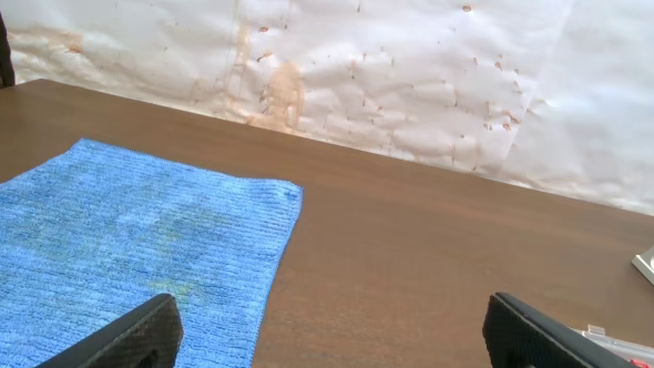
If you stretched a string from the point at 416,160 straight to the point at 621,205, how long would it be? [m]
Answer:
0.377 meters
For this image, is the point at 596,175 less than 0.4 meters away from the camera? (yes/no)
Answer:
no
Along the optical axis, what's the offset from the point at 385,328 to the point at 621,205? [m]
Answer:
0.329 meters
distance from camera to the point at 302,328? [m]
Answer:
0.290 meters
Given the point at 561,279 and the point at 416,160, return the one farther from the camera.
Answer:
the point at 416,160
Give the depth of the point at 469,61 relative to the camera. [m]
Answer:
0.548 meters
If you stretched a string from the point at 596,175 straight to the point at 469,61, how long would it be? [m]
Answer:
0.308 meters
